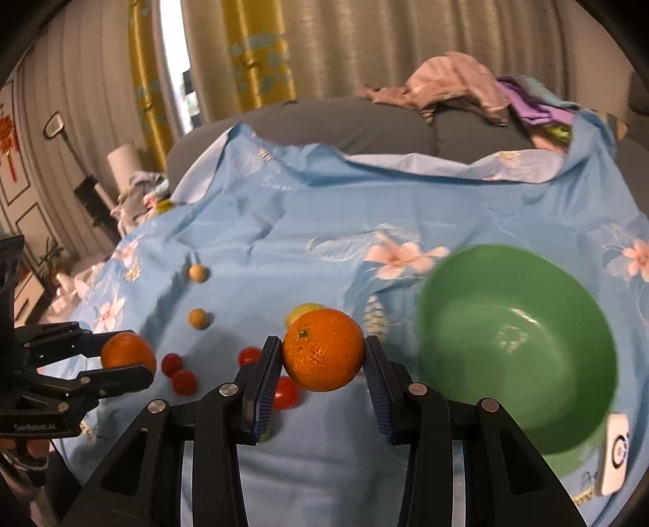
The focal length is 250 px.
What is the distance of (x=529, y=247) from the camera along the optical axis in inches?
12.21

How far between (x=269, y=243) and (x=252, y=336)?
13.8 centimetres

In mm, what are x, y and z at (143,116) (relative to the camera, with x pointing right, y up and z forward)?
(-888, 796, 793)

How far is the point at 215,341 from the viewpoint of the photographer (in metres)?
0.26

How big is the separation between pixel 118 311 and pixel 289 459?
0.37 meters

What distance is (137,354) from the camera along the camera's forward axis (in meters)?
0.13

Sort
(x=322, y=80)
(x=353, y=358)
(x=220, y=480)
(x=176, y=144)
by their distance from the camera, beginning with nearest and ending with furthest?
(x=220, y=480)
(x=353, y=358)
(x=176, y=144)
(x=322, y=80)

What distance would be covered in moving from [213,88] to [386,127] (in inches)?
30.83

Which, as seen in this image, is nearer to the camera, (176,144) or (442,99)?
(442,99)

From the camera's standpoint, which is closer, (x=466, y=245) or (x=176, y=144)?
(x=466, y=245)

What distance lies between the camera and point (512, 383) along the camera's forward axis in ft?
0.56

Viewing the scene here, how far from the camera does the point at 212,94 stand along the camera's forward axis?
2.464ft

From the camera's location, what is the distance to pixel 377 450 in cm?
15.8

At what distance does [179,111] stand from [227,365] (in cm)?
112.9

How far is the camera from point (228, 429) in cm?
6.3

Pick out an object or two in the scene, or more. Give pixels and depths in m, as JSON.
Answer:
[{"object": "green bowl", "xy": [519, 352], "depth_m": 0.191}]

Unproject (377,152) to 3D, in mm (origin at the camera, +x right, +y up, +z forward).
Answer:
(123, 285, 505)

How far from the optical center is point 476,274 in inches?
8.59
